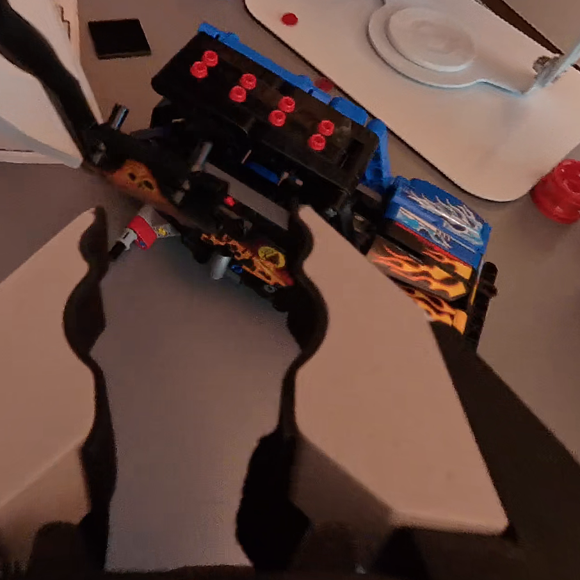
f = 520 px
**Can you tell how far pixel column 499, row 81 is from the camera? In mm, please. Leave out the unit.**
362

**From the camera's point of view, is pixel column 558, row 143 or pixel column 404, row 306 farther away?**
pixel column 558, row 143

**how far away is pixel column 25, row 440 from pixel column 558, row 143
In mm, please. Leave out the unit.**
367

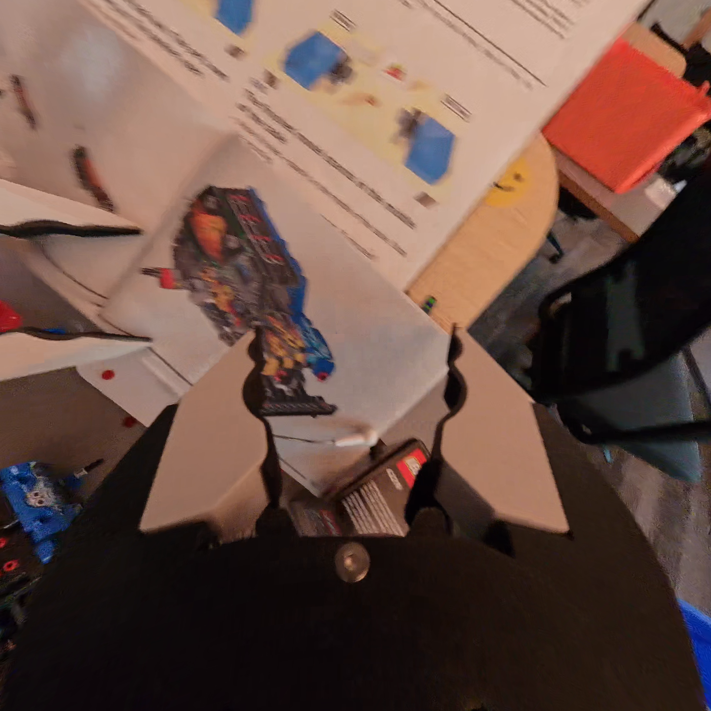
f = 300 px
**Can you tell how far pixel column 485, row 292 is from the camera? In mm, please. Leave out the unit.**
160

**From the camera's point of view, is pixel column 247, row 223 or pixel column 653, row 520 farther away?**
pixel column 653, row 520

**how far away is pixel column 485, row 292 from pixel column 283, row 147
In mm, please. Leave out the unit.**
135

